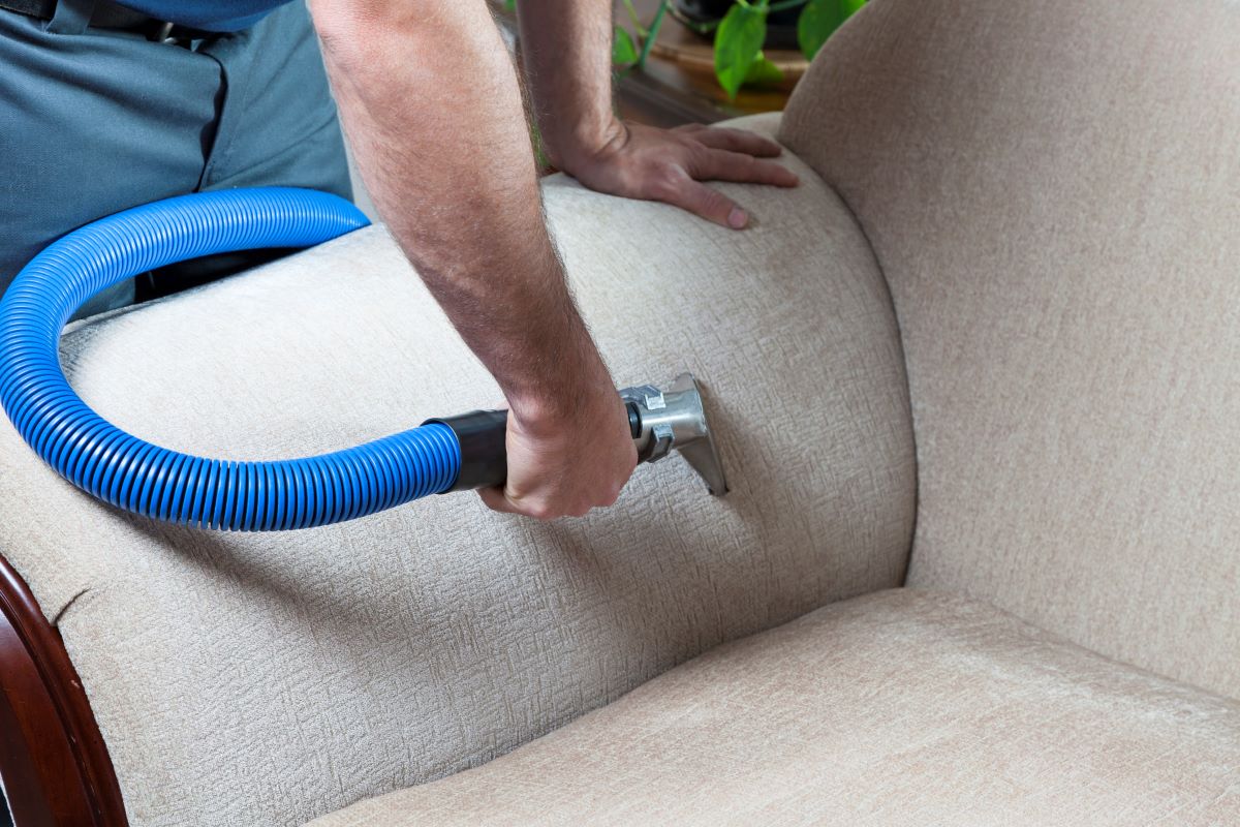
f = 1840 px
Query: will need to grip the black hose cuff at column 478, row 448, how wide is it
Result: 5.0 centimeters
